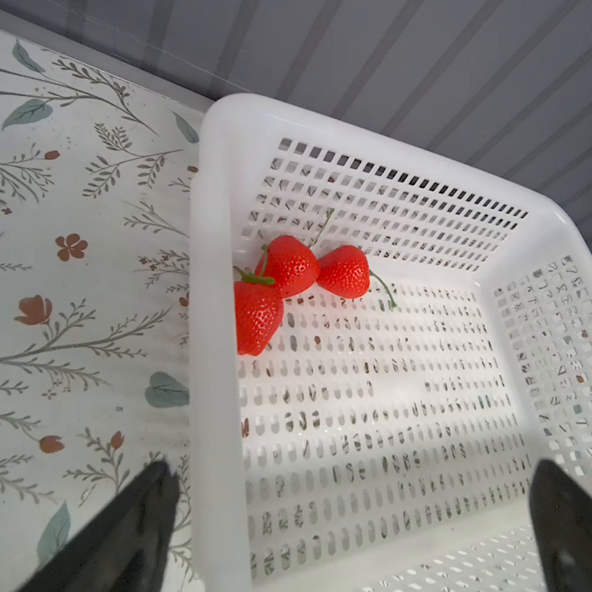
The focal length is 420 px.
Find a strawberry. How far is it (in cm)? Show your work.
Location: (290, 263)
Opposite edges: (267, 246), (310, 286)
Span in the image = √((310 − 267)² + (286 − 246)²) = 59 px
Real span ≈ 3.8 cm
Distance from the camera = focal length × real span ÷ span in the image = 420 × 3.8 ÷ 59 = 27.1 cm
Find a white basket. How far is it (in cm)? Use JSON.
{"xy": [373, 439], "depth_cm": 28.9}
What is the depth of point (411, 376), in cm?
33.2
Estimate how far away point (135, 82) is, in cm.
32.9
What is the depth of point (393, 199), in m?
0.316
